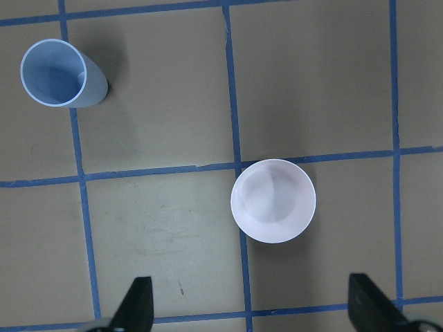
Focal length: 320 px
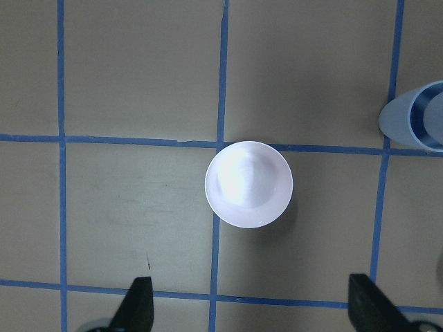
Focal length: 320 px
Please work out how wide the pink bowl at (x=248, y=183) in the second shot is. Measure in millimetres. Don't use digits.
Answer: One hundred twenty-one millimetres
